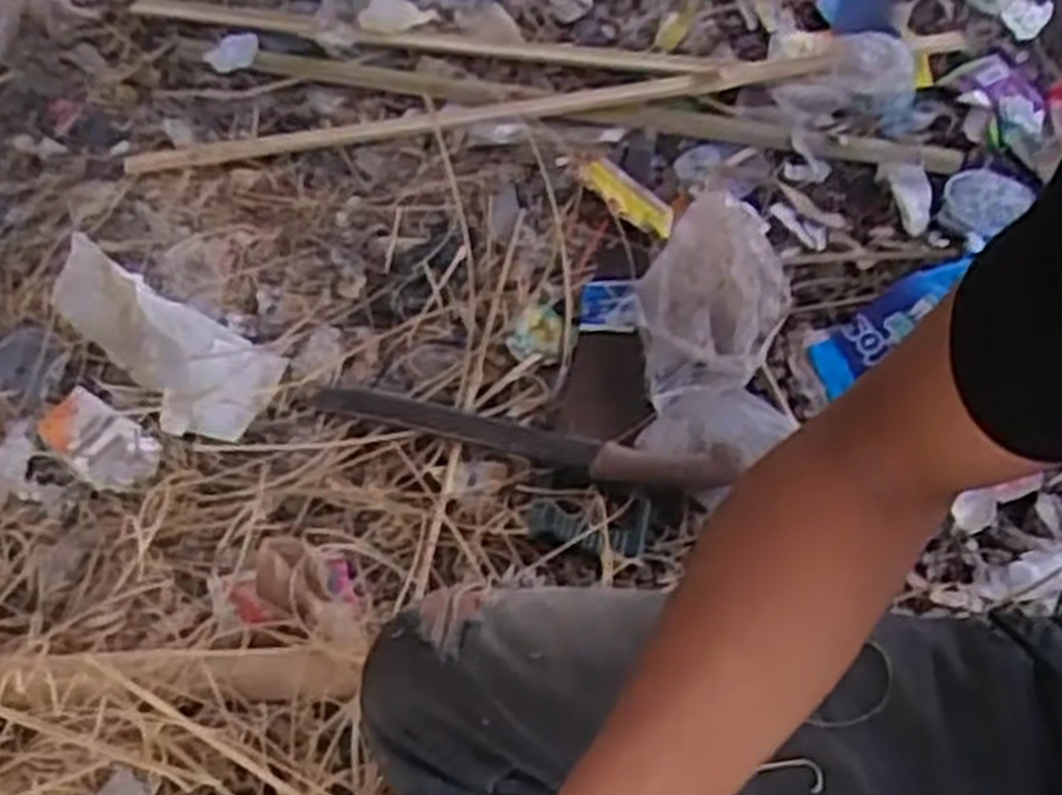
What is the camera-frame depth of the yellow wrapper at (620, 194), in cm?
110.1
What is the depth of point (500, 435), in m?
0.949
